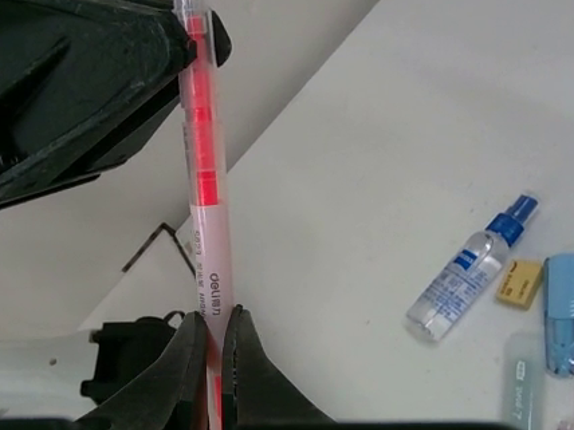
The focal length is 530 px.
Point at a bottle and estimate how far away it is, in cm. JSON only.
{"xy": [484, 253], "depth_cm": 38.7}
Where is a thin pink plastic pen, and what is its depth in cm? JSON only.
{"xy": [204, 142], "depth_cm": 12.3}
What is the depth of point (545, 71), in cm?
45.2
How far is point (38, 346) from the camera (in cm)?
44.2
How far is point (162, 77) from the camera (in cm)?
12.3
